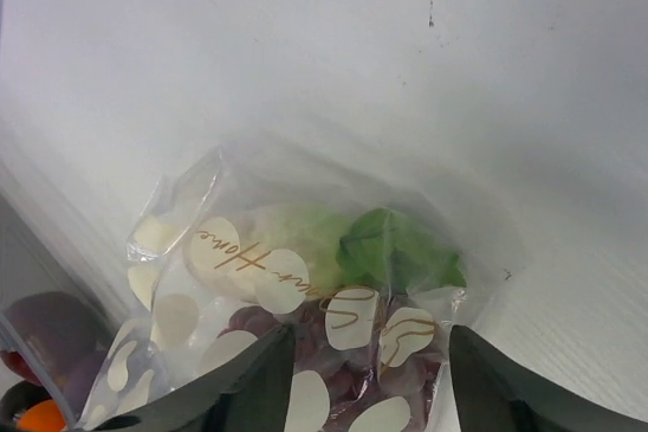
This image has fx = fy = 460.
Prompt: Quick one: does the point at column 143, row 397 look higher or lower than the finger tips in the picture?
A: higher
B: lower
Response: B

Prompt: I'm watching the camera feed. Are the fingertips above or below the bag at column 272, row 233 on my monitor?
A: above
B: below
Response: B

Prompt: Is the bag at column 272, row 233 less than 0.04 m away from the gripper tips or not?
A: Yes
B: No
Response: B

